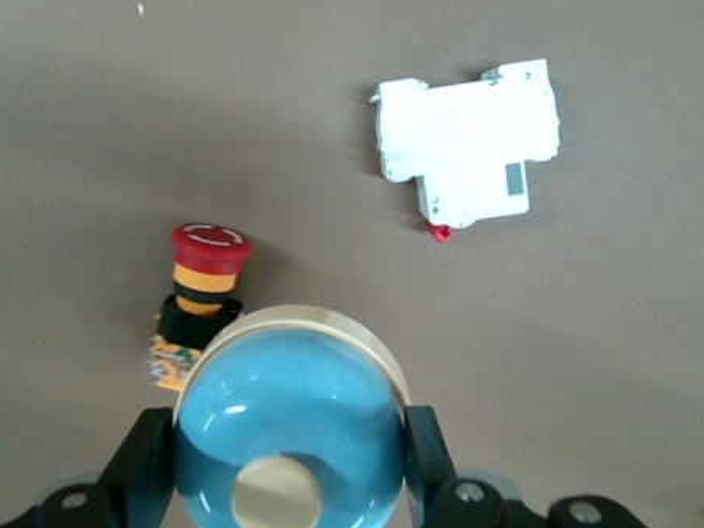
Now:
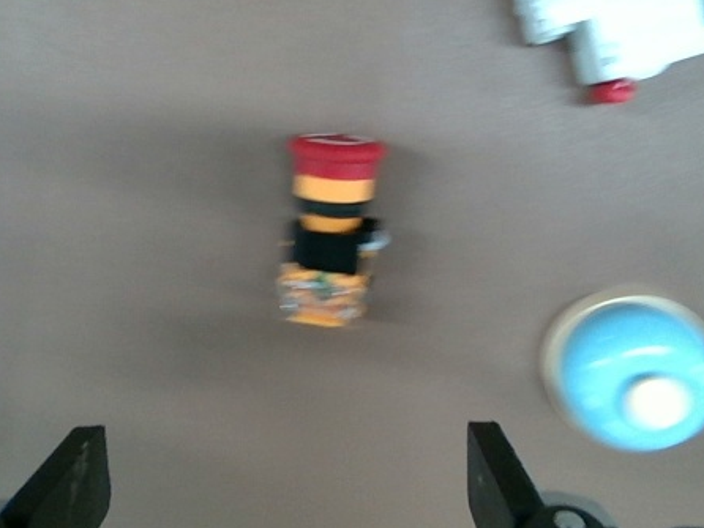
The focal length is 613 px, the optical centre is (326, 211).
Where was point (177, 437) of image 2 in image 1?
[37, 472]
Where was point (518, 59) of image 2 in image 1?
[372, 186]
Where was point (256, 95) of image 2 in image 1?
[148, 181]
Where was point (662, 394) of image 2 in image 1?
hidden
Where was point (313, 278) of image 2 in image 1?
[177, 351]
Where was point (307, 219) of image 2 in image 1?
[179, 301]
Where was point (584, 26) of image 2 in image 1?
[418, 180]
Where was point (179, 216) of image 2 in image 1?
[64, 276]
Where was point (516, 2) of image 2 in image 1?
[378, 141]
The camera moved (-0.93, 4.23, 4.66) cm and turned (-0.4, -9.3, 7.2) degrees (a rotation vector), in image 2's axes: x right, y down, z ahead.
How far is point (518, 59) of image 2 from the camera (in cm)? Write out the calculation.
Match in image 1: (372, 186)
Lens distortion: small
Corrected for the turn = (372, 186) rotated by (0.4, 9.3, -7.2) degrees = (470, 169)
Shift in y = 169 - 59 = 110 px
Pixels from centre = 169 - 211 = -42 px
Depth = (focal length × move down - pixels from centre × move ahead) / shift = (613 × 4.23 - (-42) × 4.66) / 110 = (2592.99 - (-195.72)) / 110 = 2788.71 / 110 = 25.4 cm
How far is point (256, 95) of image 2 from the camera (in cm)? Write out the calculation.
Match in image 1: (148, 181)
Lens distortion: small
Corrected for the turn = (148, 181) rotated by (0.4, 9.3, -7.2) degrees = (249, 193)
Shift in y = 193 - 95 = 98 px
Pixels from centre = 193 - 211 = -18 px
Depth = (focal length × move down - pixels from centre × move ahead) / shift = (613 × 4.23 - (-18) × 4.66) / 98 = (2592.99 - (-83.88)) / 98 = 2676.87 / 98 = 27.3 cm
